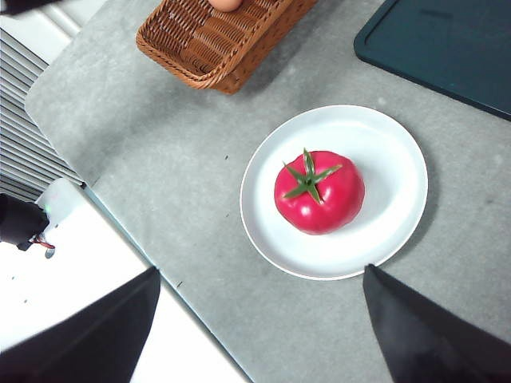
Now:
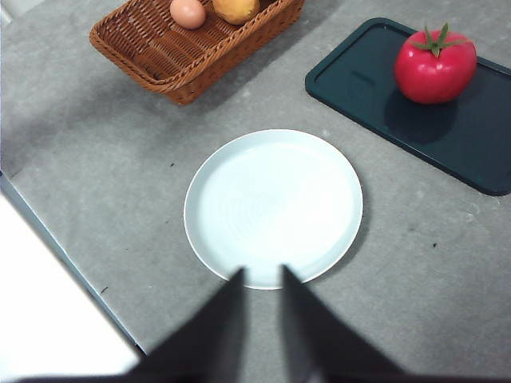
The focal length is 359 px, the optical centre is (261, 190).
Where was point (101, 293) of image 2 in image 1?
[177, 287]
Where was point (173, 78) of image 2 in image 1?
[215, 71]
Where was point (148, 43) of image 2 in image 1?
[191, 35]
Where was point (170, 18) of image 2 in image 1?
[208, 4]
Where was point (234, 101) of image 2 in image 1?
[280, 81]
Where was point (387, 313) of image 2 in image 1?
[464, 298]
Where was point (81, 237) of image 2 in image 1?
[155, 236]
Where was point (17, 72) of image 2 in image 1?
[84, 85]
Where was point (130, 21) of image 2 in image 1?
[171, 16]
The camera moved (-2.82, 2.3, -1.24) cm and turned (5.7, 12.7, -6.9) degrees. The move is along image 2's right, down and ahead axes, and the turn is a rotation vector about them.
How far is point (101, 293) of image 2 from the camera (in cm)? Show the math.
Same point in image 1: (177, 287)
Lens distortion: small
Without the rotation = (177, 287) rotated by (-5.7, -12.7, 6.9) degrees = (67, 320)
Parallax in x = 67 - 101 = -34 px
Pixels from centre = 67 - 261 = -194 px
Depth = (focal length * move right - pixels from centre * move ahead) / parallax = (359 * (-2.82) - (-194) * (-1.24)) / (-34) = (-1012.38 - 240.56) / (-34) = -1252.94 / (-34) = 36.9 cm
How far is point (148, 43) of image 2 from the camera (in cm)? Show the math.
Same point in image 1: (191, 35)
Lens distortion: small
Without the rotation = (191, 35) rotated by (-5.7, -12.7, 6.9) degrees = (126, 55)
Parallax in x = 126 - 148 = -22 px
Pixels from centre = 126 - 261 = -135 px
Depth = (focal length * move right - pixels from centre * move ahead) / parallax = (359 * (-2.82) - (-135) * (-1.24)) / (-22) = (-1012.38 - 167.4) / (-22) = -1179.78 / (-22) = 53.6 cm
